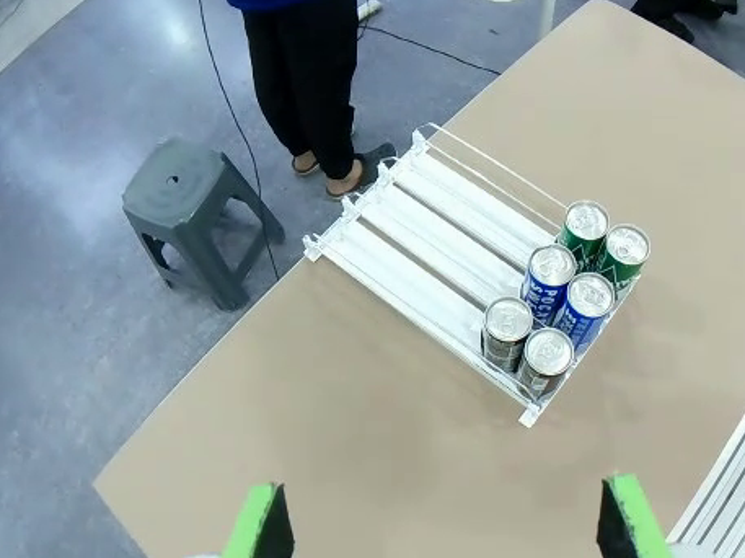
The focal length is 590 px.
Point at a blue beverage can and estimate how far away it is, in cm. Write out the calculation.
Pixel: (553, 266)
Edges: (527, 274), (564, 290)
Size in the image = √((564 − 527)² + (290 − 274)²) = 40 px
Real size ≈ 4.3 cm
Depth = focal length × real size / size in the image = 590 × 4.3 / 40 = 63.4 cm
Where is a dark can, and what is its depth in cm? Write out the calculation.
Pixel: (506, 318)
Edges: (484, 324), (525, 339)
Size in the image = √((525 − 484)² + (339 − 324)²) = 44 px
Real size ≈ 4.6 cm
Depth = focal length × real size / size in the image = 590 × 4.6 / 44 = 61.7 cm
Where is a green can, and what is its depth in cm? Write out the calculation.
Pixel: (586, 222)
Edges: (562, 228), (602, 242)
Size in the image = √((602 − 562)² + (242 − 228)²) = 42 px
Real size ≈ 4.7 cm
Depth = focal length × real size / size in the image = 590 × 4.7 / 42 = 66.0 cm
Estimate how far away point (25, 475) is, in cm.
149.3
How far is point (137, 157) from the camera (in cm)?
198.9
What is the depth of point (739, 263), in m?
0.78
